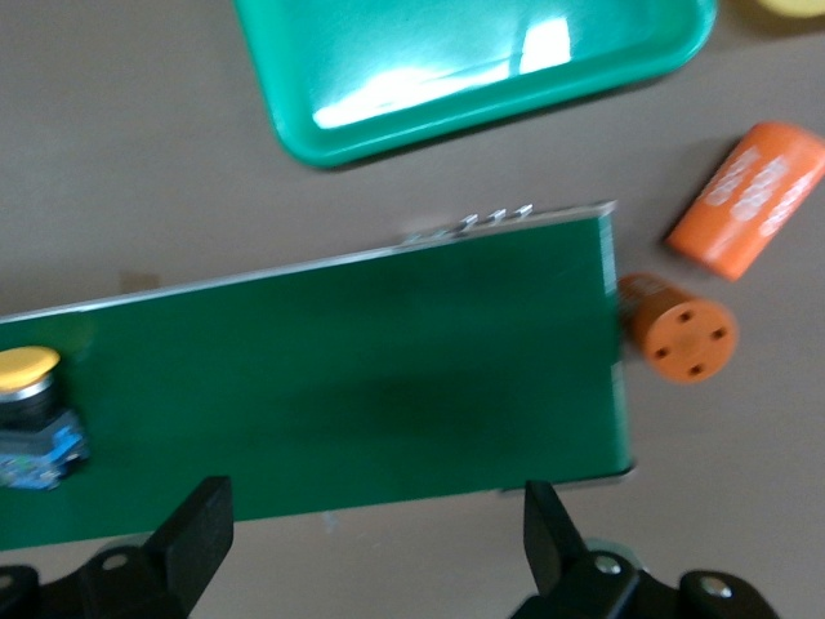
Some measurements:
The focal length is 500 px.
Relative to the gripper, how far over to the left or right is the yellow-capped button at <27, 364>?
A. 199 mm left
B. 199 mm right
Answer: A.
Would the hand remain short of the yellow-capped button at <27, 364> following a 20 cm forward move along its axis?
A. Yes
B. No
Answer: B.
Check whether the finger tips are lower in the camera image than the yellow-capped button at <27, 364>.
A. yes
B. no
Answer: A.
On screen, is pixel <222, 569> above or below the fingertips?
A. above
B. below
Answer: B.
